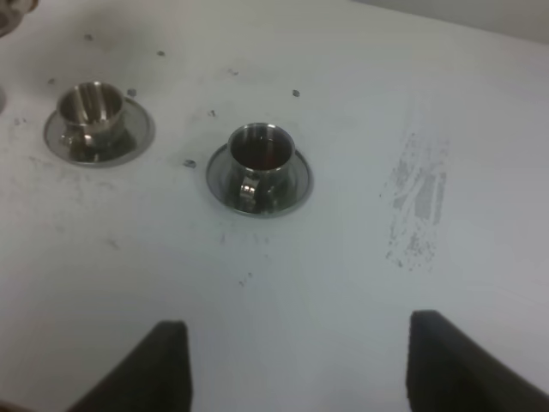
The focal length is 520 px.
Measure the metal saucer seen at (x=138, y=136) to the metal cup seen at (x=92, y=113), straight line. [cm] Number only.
4.5
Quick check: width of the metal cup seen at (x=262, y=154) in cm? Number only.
4.9
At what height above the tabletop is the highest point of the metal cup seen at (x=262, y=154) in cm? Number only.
4.6
